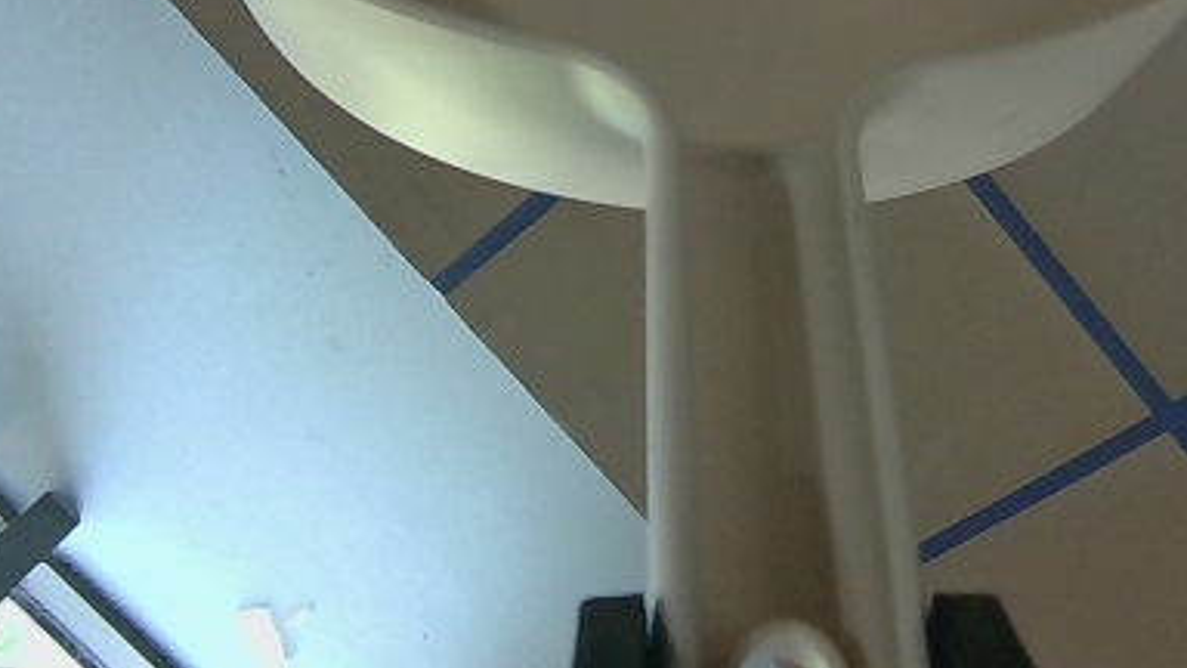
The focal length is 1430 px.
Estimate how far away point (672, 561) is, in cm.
14.8
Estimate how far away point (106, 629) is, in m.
2.017
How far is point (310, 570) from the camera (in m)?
1.859
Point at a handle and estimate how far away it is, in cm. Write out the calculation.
Location: (783, 552)
Edge pixels: (650, 533), (906, 523)
Apparent size = √((906 - 650)² + (533 - 523)²) = 256 px
Actual size ≈ 2.7 cm
Depth = focal length × actual size / apparent size = 1430 × 2.7 / 256 = 15.1 cm
